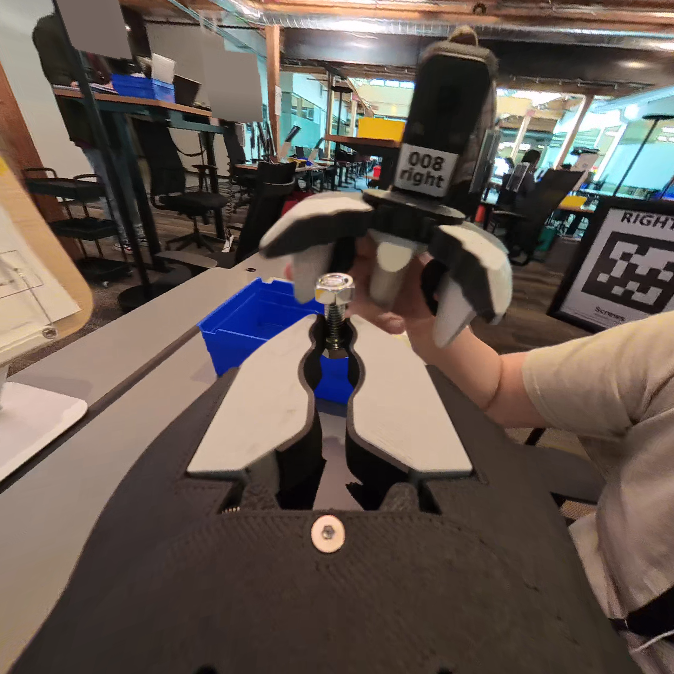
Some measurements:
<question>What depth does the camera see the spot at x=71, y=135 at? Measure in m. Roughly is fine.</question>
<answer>2.12 metres.</answer>
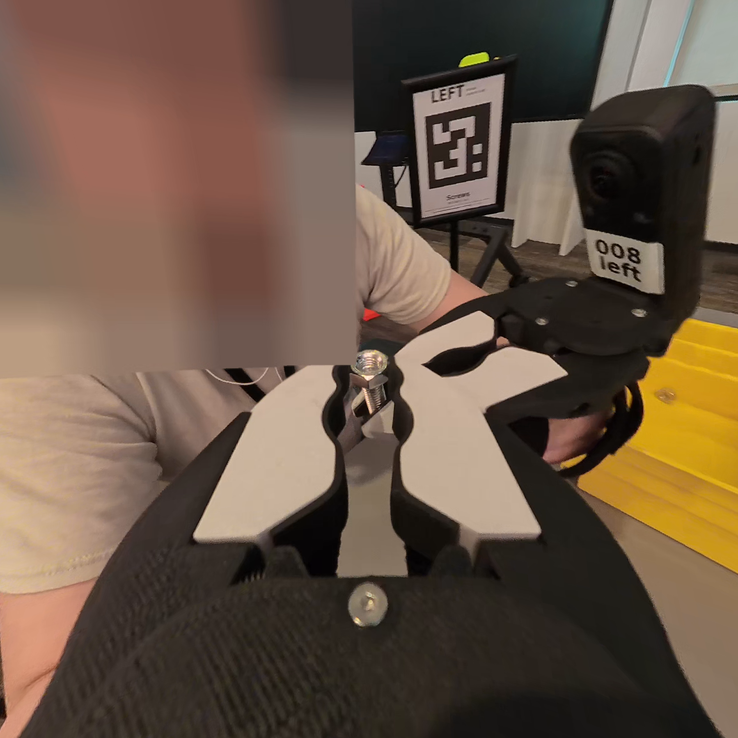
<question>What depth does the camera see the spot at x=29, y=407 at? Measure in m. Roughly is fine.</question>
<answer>0.23 metres.</answer>
